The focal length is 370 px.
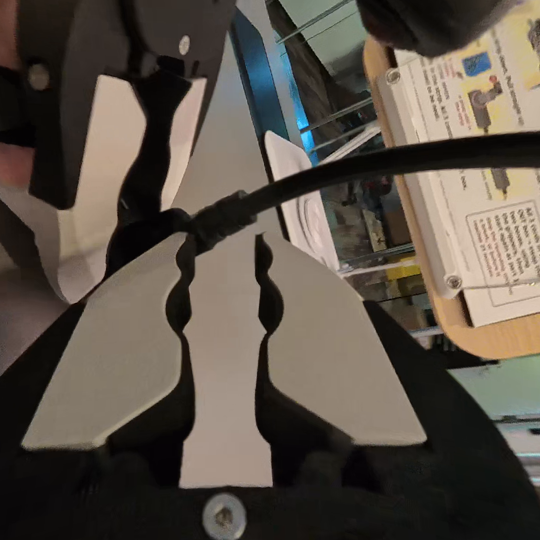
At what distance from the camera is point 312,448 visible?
0.230 ft

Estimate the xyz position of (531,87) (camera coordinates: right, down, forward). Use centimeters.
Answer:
(22.6, -16.2, 35.4)

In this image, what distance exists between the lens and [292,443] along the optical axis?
7.4 centimetres

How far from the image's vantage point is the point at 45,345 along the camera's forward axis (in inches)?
3.07

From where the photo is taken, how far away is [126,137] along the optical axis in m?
0.114

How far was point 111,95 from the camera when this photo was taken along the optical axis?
99 mm

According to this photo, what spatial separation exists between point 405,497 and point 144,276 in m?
0.077

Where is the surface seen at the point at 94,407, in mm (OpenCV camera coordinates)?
(-33, 25, 66)

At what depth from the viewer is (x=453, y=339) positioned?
357mm

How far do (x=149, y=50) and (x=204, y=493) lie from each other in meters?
0.109

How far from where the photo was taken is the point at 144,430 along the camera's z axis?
0.216 feet

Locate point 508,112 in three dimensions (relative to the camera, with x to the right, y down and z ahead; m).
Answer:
(0.208, -0.142, 0.355)

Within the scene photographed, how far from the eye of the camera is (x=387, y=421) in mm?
70

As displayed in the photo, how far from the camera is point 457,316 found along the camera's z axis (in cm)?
35.5
